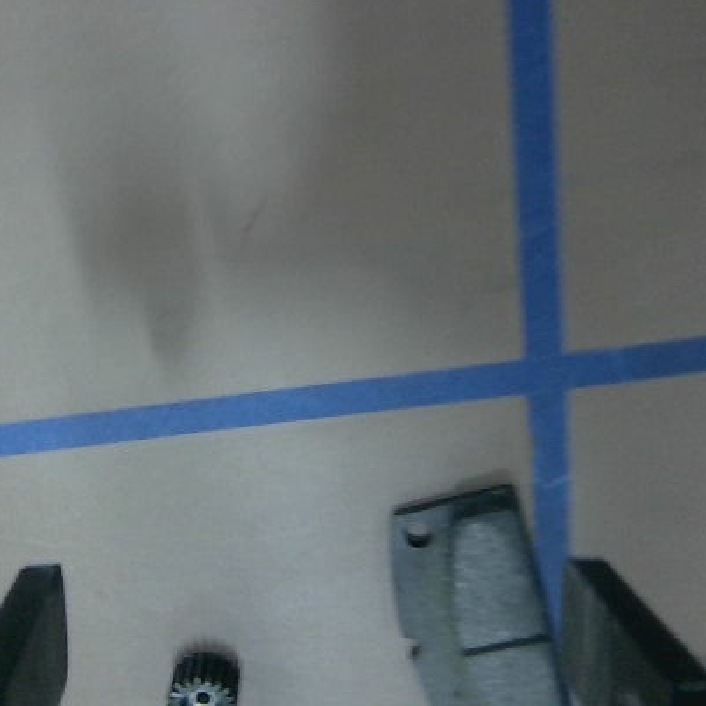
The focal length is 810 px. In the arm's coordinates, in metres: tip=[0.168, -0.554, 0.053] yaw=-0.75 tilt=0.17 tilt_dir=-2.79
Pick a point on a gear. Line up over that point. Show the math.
Gear: at (207, 678)
Where the gripper would land: (309, 434)
Gap right in the picture ≈ -0.030 m
Gap up in the picture ≈ -0.077 m
Picture right, in the arm's axes = (cos(yaw), sin(yaw)) = (cos(-0.75), sin(-0.75)) = (0.732, -0.682)
Picture up, in the arm's axes = (-sin(yaw), cos(yaw)) = (0.682, 0.732)
Move = gap right · picture right + gap up · picture up = -0.030 · (0.732, -0.682) + (-0.077) · (0.682, 0.732) = (-0.074, -0.036) m
Target = tip + move = (0.168, -0.554) + (-0.074, -0.036) = (0.094, -0.590) m
Distance to move = √((-0.074)² + (-0.036)²) = 0.082 m
Lined up to begin with (within 0.02 m)? 0.082 ≥ 0.02, so no
